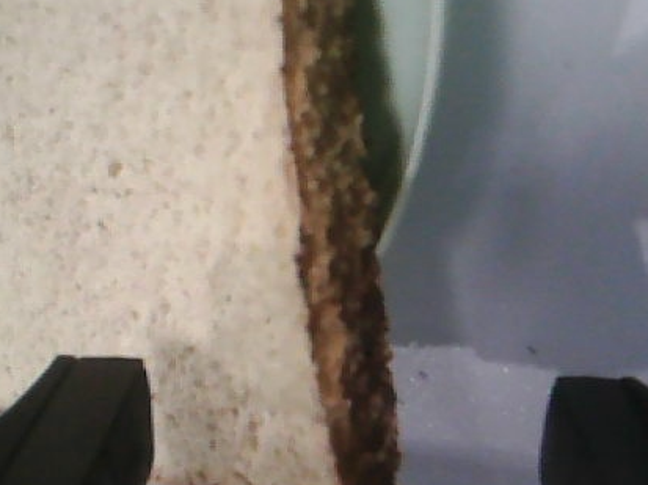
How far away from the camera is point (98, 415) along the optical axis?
9.5cm

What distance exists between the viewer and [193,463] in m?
0.140

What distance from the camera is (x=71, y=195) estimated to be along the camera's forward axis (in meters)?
0.148

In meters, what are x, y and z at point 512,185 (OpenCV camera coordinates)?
(0.031, -0.009, 0.124)

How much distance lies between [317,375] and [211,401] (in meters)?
0.028

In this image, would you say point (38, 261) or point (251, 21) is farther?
point (38, 261)

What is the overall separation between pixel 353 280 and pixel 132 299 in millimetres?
49

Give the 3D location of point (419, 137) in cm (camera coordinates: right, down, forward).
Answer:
(1.5, -1.6, 12.0)

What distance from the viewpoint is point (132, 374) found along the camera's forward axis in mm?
104

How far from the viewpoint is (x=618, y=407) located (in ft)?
0.324

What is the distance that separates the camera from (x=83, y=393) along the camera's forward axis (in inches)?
3.93

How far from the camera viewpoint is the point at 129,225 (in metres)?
0.139

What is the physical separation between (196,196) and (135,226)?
1.8 centimetres

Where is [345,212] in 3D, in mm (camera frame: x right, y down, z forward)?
(3, -4, 113)

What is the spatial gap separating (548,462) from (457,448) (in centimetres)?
5.1

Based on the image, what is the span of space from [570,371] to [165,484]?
78mm

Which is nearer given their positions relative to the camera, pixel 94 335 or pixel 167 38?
pixel 167 38

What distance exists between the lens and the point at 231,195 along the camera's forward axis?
12.0 centimetres

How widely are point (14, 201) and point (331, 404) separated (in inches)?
3.43

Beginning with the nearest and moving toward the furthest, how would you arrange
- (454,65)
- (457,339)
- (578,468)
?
(578,468) → (454,65) → (457,339)

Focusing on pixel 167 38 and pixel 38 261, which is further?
pixel 38 261

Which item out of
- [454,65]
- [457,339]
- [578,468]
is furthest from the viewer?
[457,339]

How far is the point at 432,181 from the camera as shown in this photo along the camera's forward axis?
0.133 metres
